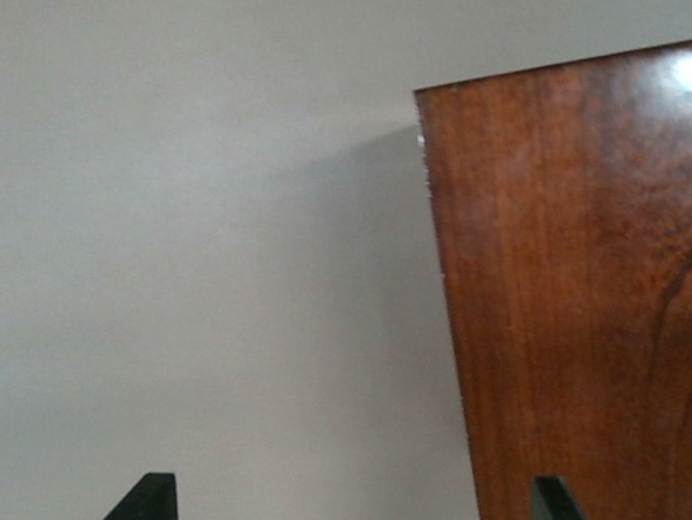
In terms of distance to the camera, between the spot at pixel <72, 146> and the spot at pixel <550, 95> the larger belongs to the spot at pixel <72, 146>.
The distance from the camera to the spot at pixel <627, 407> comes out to 36 cm.
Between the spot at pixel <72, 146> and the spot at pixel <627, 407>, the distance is 56 cm.
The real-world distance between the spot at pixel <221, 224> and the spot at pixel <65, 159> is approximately 17 cm.
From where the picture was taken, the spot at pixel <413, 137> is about 57 cm away.
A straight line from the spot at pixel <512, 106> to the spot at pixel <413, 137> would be 22 cm long.
